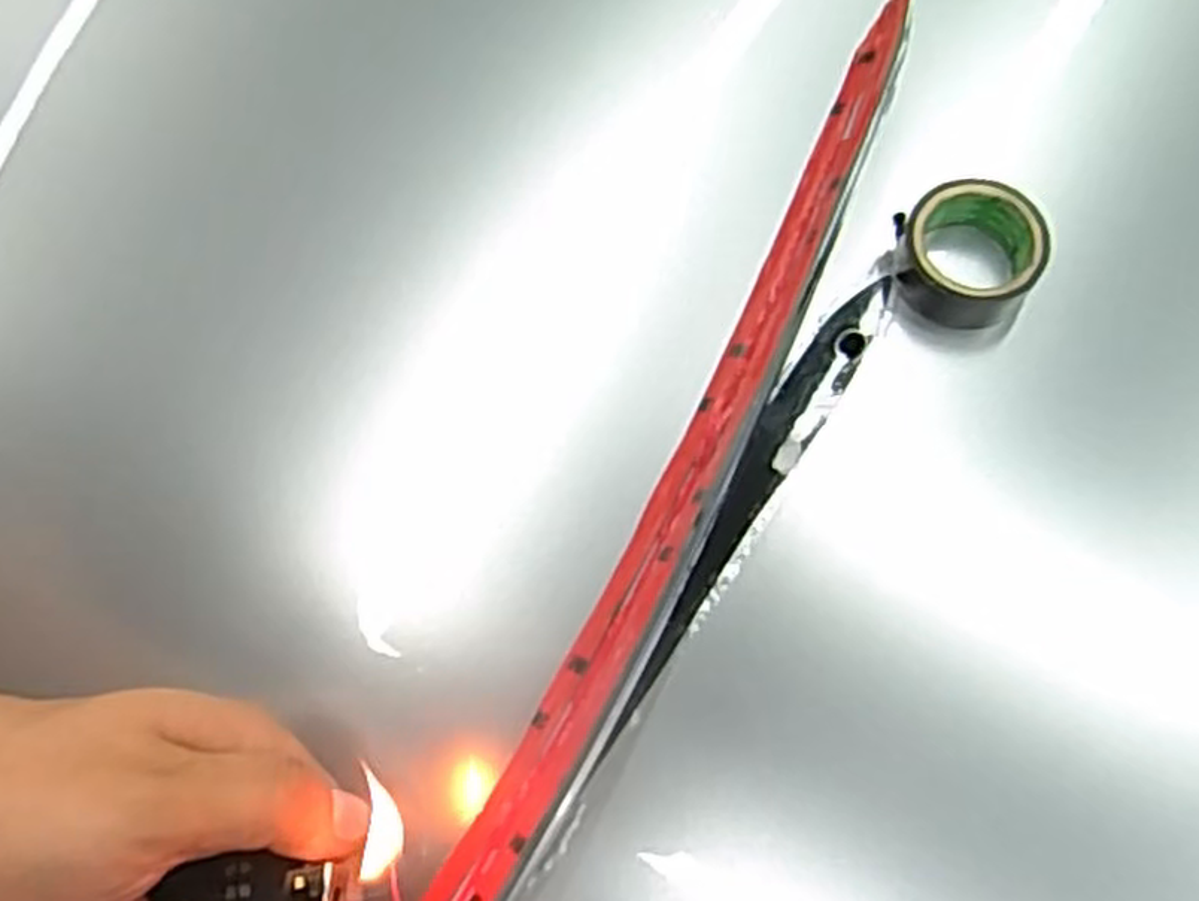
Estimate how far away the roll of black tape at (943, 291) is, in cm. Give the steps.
Endpoints: (897, 252), (1051, 252)
Actual size ≈ 5.1 cm
Apparent size = 1051 − 897 = 154 px
Focal length ≈ 1050 px
Distance = focal length × actual size / apparent size = 1050 × 5.1 / 154 = 34.8 cm
